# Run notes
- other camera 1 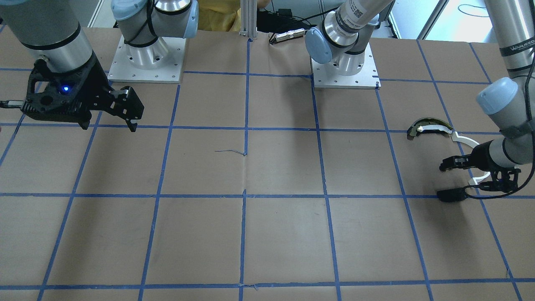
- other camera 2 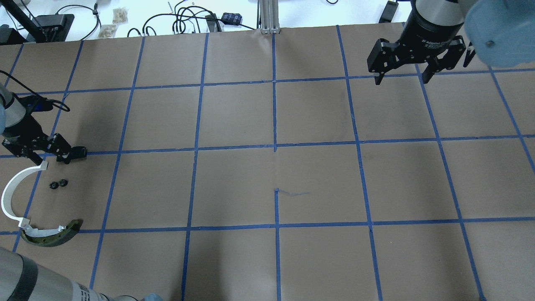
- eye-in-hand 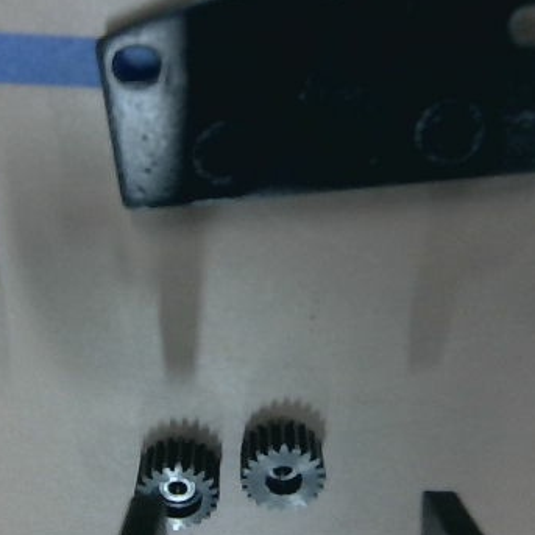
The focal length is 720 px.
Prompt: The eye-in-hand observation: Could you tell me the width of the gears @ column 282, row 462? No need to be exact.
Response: 21 millimeters

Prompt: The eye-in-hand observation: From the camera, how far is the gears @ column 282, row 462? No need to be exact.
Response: 182 millimeters

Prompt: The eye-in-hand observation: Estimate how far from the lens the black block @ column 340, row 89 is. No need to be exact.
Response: 139 millimeters

